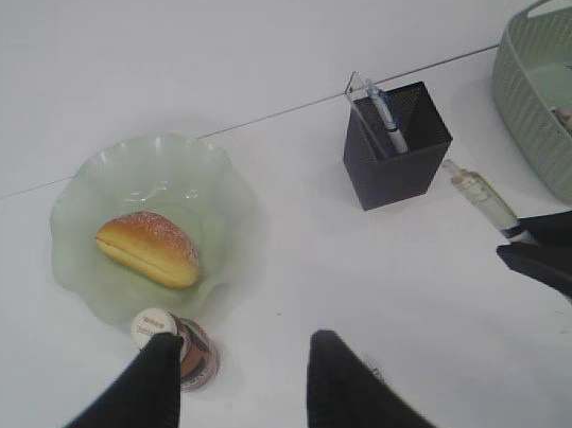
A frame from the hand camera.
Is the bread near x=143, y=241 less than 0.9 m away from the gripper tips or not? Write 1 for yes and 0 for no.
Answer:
1
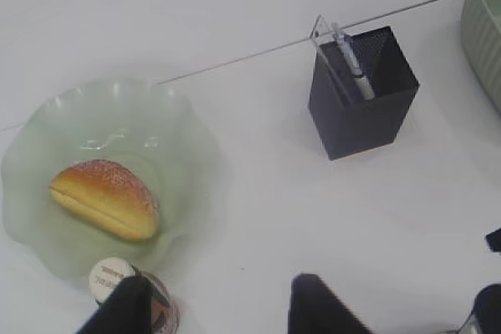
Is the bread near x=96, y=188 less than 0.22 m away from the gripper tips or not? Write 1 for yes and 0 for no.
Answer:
0
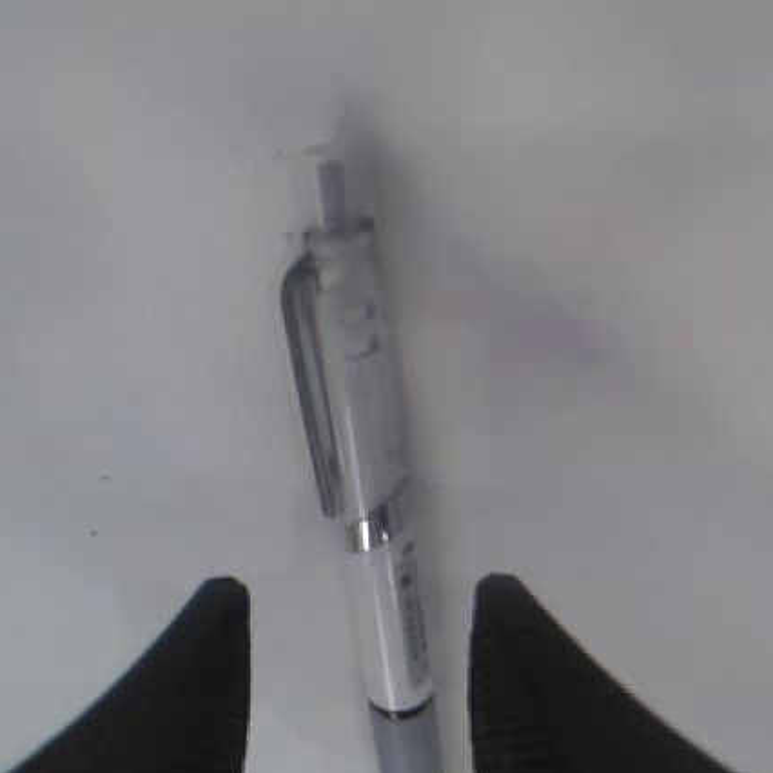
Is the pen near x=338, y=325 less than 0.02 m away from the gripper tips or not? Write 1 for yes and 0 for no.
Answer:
0
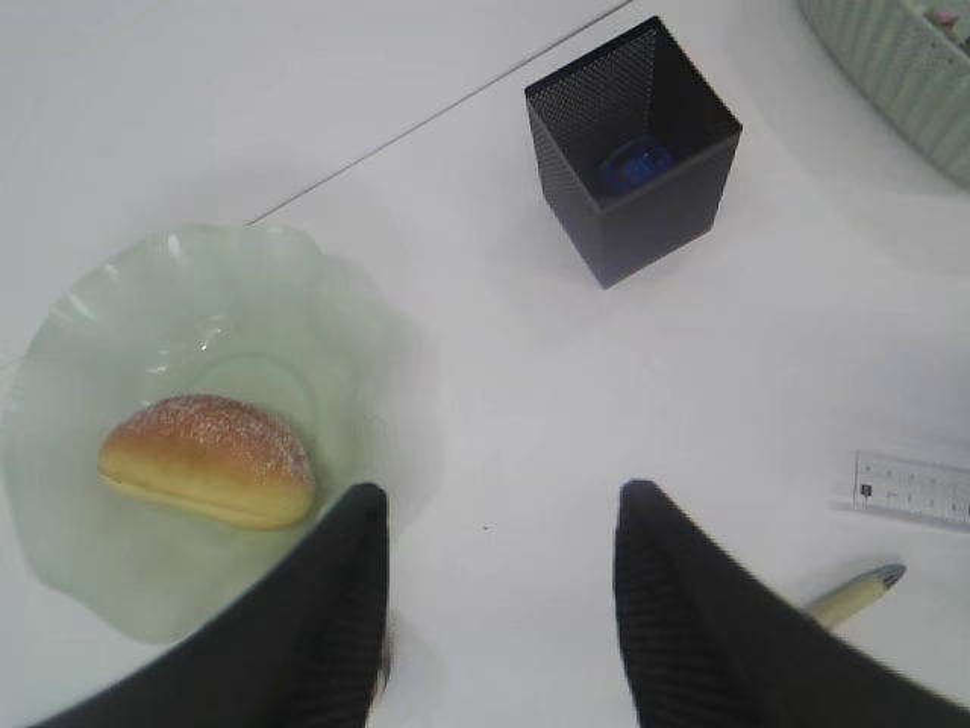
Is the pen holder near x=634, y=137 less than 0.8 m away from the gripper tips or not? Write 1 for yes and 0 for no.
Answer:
1
